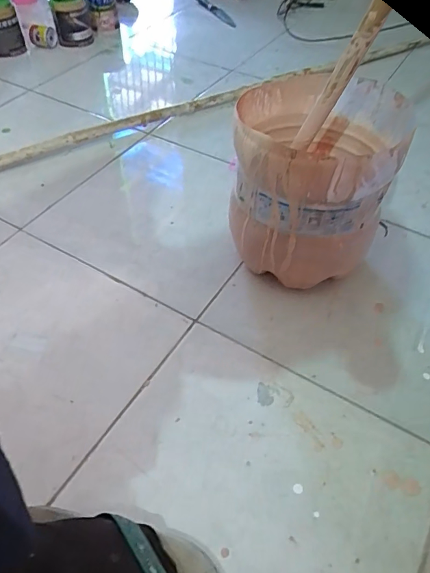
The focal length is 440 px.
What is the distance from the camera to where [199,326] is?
709mm

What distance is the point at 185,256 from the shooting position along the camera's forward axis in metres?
0.805

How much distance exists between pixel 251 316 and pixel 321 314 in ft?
0.380

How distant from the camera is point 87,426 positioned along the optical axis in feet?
1.972

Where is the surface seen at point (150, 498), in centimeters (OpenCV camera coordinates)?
(-7.8, 25.9, 54.0)

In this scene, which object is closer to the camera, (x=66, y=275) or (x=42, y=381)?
(x=42, y=381)

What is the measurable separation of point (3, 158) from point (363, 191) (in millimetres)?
749

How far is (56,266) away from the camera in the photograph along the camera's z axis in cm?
78.3

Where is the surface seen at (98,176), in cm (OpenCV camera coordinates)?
(-26.2, -24.8, 99.3)

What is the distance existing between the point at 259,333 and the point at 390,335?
0.209 metres

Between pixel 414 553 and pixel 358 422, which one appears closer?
pixel 414 553

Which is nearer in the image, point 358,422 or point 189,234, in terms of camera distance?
point 358,422

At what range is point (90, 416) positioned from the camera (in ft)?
2.000

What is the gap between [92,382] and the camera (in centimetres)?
64.4

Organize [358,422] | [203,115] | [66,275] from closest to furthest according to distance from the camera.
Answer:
[358,422] → [66,275] → [203,115]

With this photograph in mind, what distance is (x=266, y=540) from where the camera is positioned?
0.515m

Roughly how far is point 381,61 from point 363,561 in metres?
1.354

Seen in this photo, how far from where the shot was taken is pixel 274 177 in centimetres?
58.3

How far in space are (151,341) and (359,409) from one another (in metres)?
0.321

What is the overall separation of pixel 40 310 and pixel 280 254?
398 mm

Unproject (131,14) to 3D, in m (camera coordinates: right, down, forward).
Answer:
(-0.247, -0.810, 1.315)

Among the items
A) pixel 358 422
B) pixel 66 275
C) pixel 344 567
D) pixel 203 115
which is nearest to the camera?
pixel 344 567

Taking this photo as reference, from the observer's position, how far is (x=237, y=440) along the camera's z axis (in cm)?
58.9
